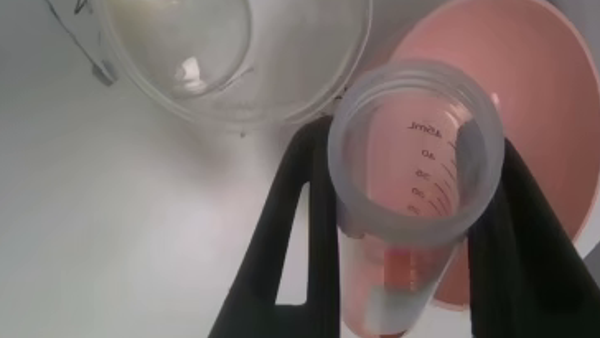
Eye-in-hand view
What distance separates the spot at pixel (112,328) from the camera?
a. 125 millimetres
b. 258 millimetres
b
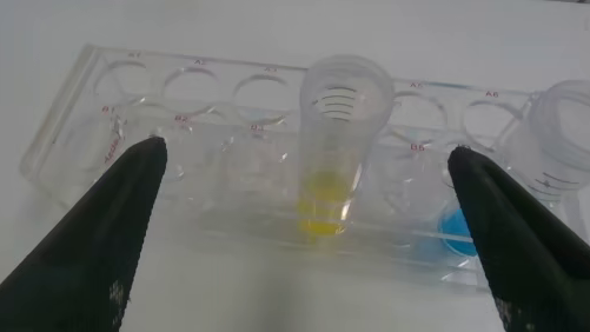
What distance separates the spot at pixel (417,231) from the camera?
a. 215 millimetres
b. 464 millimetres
a
